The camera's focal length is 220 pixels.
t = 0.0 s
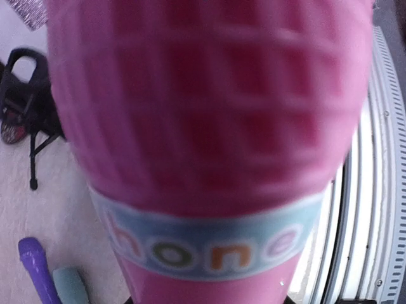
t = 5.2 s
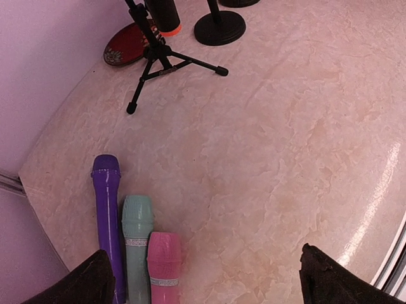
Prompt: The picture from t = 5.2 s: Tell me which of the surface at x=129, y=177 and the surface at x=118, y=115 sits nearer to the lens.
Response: The surface at x=129, y=177

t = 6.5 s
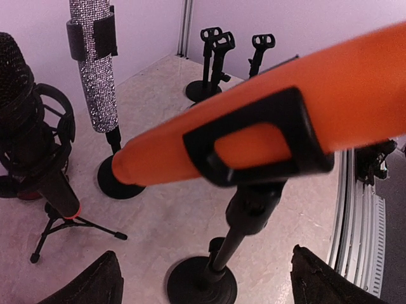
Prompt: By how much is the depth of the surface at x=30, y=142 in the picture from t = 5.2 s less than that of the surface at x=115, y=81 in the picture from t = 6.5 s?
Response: 183 millimeters

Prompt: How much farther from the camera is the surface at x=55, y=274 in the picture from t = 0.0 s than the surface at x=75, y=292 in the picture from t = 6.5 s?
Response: 181 millimeters

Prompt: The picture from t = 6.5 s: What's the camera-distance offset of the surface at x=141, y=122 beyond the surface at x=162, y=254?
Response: Approx. 207 millimeters

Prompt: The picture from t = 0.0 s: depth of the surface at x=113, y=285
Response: Approx. 265 millimeters

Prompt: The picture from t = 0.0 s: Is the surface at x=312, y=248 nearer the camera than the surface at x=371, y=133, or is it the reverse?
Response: The surface at x=312, y=248

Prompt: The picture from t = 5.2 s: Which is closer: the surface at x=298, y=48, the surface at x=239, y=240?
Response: The surface at x=239, y=240

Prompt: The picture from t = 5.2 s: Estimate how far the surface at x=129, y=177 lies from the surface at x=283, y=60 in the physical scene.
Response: Approx. 331 millimeters

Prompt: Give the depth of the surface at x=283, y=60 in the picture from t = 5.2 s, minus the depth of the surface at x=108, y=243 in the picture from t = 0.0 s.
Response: 68 millimeters

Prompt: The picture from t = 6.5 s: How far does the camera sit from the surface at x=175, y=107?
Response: Approx. 613 millimeters

